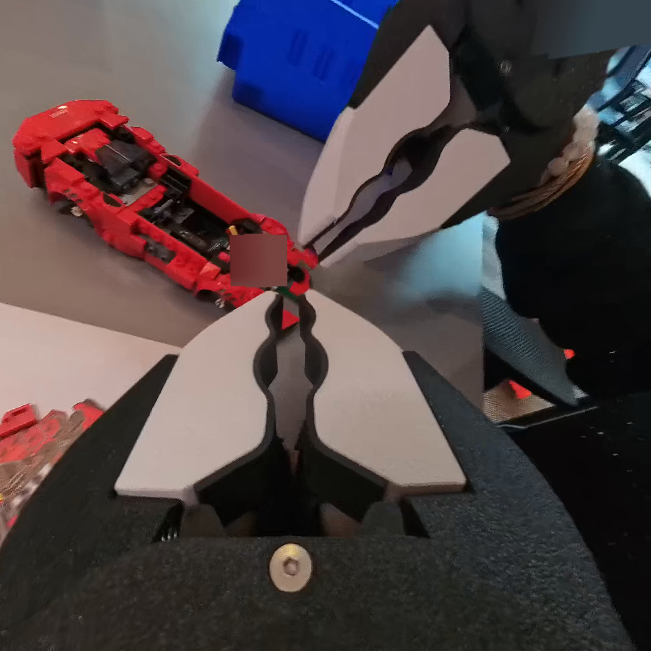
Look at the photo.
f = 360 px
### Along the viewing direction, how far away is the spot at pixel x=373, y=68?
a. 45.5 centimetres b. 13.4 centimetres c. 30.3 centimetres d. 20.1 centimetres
b. 13.4 centimetres

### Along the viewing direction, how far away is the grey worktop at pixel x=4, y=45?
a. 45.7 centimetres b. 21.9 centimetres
b. 21.9 centimetres

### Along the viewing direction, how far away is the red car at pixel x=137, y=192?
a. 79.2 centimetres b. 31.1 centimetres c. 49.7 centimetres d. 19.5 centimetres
d. 19.5 centimetres

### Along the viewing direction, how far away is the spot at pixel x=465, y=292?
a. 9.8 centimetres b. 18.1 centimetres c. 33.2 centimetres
c. 33.2 centimetres

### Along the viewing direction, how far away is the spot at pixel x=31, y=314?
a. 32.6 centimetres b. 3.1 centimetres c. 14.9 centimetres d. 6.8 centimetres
c. 14.9 centimetres

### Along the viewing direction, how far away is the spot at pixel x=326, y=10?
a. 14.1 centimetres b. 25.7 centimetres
b. 25.7 centimetres

